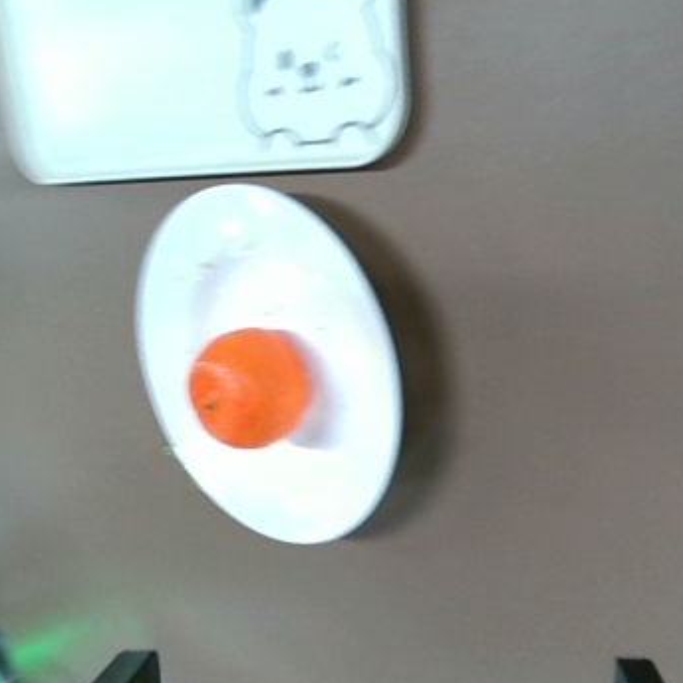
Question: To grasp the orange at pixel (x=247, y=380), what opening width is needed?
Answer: About 7.2 centimeters

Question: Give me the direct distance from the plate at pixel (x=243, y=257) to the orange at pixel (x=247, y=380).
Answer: About 8.9 centimeters

